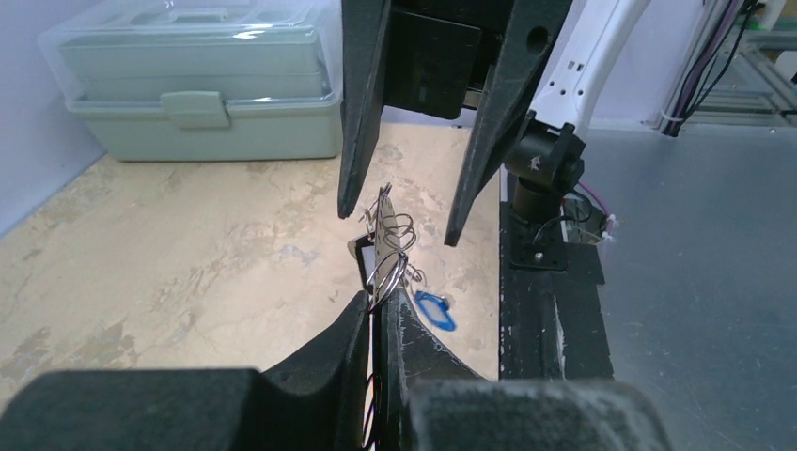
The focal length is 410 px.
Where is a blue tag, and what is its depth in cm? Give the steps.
Position in the image: (432, 305)
Endpoints: (419, 291), (453, 329)
Size in the image = √((453 - 419)² + (329 - 291)²) = 51 px
True size ≈ 6.0 cm
Depth = focal length · true size / size in the image = 410 · 6.0 / 51 = 48.2 cm
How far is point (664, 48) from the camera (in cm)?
65.2
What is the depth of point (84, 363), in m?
0.43
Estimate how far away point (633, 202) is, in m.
0.58
